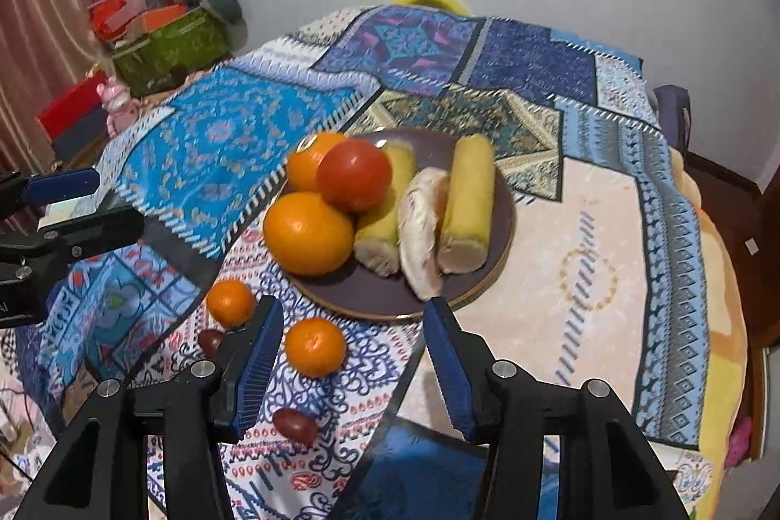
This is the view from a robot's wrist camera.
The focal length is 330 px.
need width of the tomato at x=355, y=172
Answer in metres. 0.046 m
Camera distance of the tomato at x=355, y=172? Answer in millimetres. 202 mm
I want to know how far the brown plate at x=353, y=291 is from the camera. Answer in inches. 8.8 in
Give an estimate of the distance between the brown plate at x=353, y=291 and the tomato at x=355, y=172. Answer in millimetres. 80 mm
